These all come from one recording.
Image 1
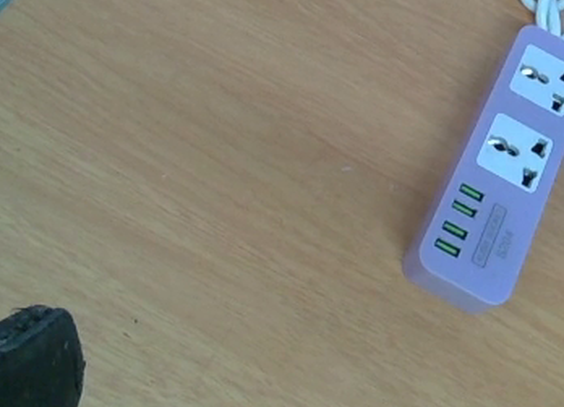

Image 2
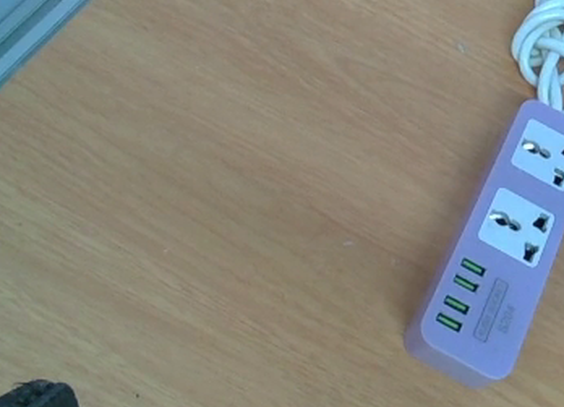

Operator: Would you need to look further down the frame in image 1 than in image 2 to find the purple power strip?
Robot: no
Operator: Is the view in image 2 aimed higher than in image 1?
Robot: yes
